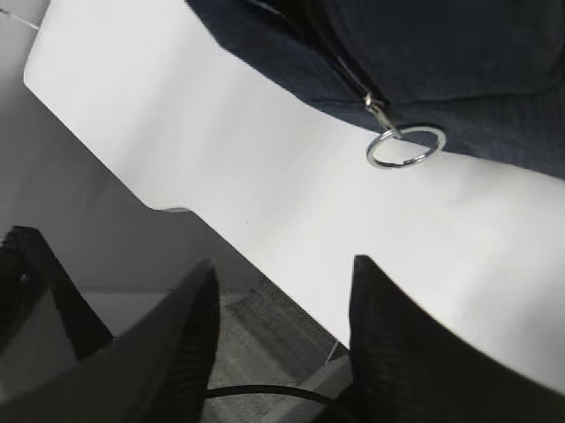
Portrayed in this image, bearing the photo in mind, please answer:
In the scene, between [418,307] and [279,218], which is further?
[279,218]

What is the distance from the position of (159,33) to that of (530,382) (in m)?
0.445

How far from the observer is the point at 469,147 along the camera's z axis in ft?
0.585

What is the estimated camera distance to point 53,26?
0.636m

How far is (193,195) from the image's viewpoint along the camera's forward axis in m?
0.347

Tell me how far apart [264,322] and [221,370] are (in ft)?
0.671

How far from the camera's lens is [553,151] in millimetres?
142

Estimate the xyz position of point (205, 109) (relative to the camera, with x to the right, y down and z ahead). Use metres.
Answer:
(-0.067, -0.072, 0.363)

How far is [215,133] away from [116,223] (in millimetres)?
542

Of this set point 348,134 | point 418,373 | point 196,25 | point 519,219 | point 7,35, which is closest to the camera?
point 418,373

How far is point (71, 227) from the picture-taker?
0.763 meters

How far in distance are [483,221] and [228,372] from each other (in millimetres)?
1100

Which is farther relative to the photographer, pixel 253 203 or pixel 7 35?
pixel 7 35

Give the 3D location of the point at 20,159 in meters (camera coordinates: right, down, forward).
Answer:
(-0.409, -0.055, 0.677)

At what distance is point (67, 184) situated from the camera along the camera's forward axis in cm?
73.2

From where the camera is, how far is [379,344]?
89 mm

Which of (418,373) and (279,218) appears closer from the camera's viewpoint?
(418,373)

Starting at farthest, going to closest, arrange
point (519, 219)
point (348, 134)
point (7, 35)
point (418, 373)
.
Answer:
1. point (7, 35)
2. point (348, 134)
3. point (519, 219)
4. point (418, 373)

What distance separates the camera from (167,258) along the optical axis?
36.39 inches

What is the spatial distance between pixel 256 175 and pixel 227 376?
3.301 feet

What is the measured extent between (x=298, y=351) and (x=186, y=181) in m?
0.791

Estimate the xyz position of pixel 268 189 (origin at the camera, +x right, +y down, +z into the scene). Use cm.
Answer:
(-1.1, -0.4, 29.7)

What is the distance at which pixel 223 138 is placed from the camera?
0.339m
